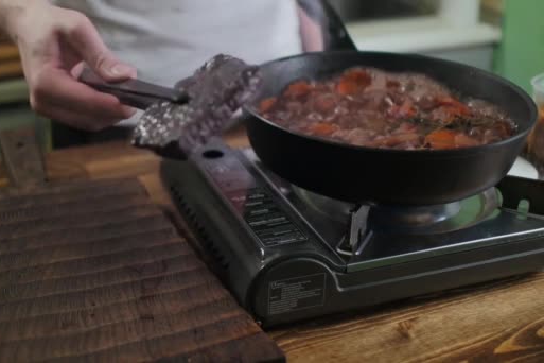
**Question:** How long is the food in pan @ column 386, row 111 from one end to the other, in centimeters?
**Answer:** 24.4 centimeters end to end.

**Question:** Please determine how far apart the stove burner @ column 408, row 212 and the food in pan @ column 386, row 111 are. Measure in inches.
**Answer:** Close to 4.3 inches.

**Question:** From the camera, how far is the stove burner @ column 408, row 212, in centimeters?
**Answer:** Maybe 96.0 centimeters.

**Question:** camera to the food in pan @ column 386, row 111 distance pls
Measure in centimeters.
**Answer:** It's about 101.4 centimeters away.

